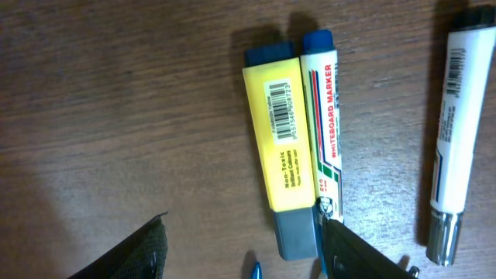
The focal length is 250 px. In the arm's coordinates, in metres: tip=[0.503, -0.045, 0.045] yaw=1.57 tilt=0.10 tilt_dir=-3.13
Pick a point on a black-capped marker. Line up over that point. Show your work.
Black-capped marker: at (454, 123)
Where the gripper would land: (246, 169)
Offset right in the picture ≈ 0.100 m
Offset up in the picture ≈ 0.032 m
Picture right, in the arm's axes = (cos(yaw), sin(yaw)) = (cos(1.57), sin(1.57)) = (0.001, 1.000)
Picture up, in the arm's axes = (-sin(yaw), cos(yaw)) = (-1.000, 0.001)
Move = offset right · picture right + offset up · picture up = 0.100 · (0.001, 1.000) + 0.032 · (-1.000, 0.001) = (-0.032, 0.100) m
New position = tip + move = (0.503, -0.045) + (-0.032, 0.100) = (0.471, 0.055) m
Length of the move = √((-0.032)² + 0.100²) = 0.105 m
Lined up already (within 0.02 m)? 0.105 ≥ 0.02, so no
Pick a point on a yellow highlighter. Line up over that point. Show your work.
Yellow highlighter: at (283, 155)
Where the gripper would land: (246, 169)
Offset right in the picture ≈ 0.018 m
Offset up in the picture ≈ 0.016 m
Picture right, in the arm's axes = (cos(yaw), sin(yaw)) = (cos(1.57), sin(1.57)) = (0.001, 1.000)
Picture up, in the arm's axes = (-sin(yaw), cos(yaw)) = (-1.000, 0.001)
Move = offset right · picture right + offset up · picture up = 0.018 · (0.001, 1.000) + 0.016 · (-1.000, 0.001) = (-0.016, 0.018) m
New position = tip + move = (0.503, -0.045) + (-0.016, 0.018) = (0.487, -0.027) m
Length of the move = √((-0.016)² + 0.018²) = 0.024 m
Lined up already (within 0.02 m)? 0.024 ≥ 0.02, so no
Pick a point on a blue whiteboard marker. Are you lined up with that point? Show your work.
Blue whiteboard marker: at (322, 116)
Where the gripper would land: (246, 169)
Offset right in the picture ≈ 0.035 m
Offset up in the picture ≈ 0.036 m
Picture right, in the arm's axes = (cos(yaw), sin(yaw)) = (cos(1.57), sin(1.57)) = (0.001, 1.000)
Picture up, in the arm's axes = (-sin(yaw), cos(yaw)) = (-1.000, 0.001)
Move = offset right · picture right + offset up · picture up = 0.035 · (0.001, 1.000) + 0.036 · (-1.000, 0.001) = (-0.036, 0.035) m
New position = tip + move = (0.503, -0.045) + (-0.036, 0.035) = (0.467, -0.010) m
Length of the move = √((-0.036)² + 0.035²) = 0.050 m
Lined up (within 0.02 m)? 0.050 ≥ 0.02, so no
